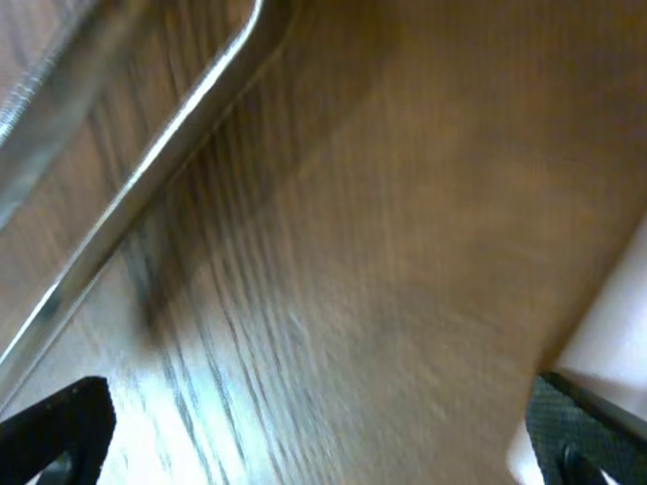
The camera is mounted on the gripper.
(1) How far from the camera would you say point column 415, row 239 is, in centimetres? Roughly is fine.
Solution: around 9 cm
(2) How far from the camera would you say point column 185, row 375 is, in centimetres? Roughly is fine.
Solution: around 11 cm
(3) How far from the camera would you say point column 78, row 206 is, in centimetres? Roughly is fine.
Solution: around 10 cm
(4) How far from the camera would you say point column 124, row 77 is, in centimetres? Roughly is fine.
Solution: around 9 cm
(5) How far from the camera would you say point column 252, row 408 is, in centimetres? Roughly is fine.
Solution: around 11 cm
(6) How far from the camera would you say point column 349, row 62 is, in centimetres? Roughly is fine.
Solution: around 8 cm
